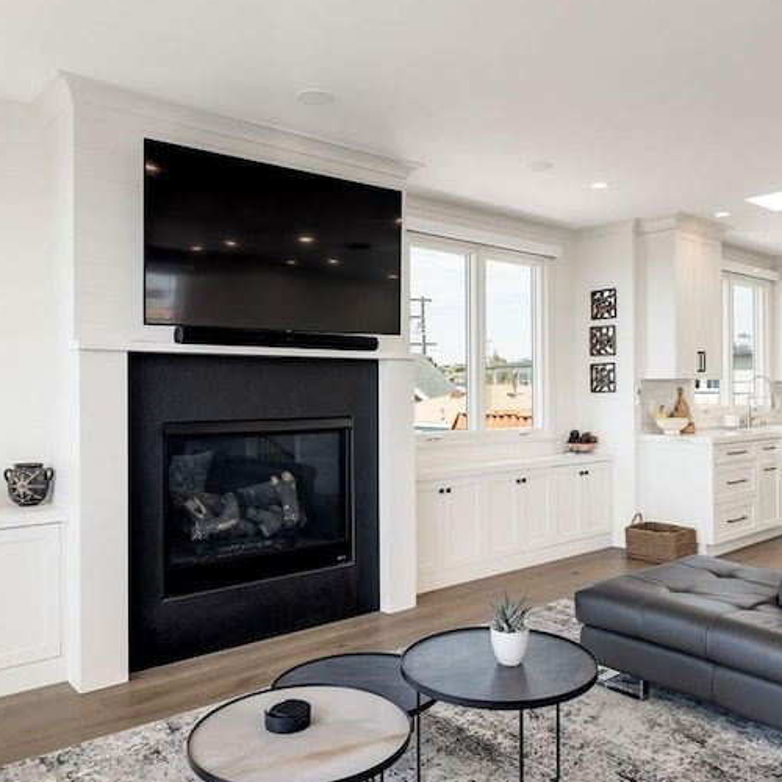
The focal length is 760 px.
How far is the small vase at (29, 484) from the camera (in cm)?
357.2
